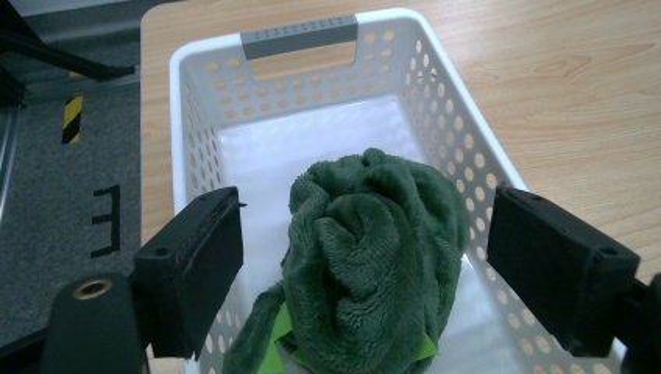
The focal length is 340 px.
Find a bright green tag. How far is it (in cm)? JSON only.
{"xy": [281, 328], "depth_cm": 15.8}
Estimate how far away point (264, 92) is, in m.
0.257
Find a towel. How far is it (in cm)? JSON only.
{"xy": [374, 257], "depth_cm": 12.8}
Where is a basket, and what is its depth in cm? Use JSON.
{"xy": [195, 141], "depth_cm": 20.7}
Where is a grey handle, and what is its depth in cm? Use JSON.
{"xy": [301, 36], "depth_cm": 22.8}
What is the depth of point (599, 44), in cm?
32.9
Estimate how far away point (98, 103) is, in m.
1.058
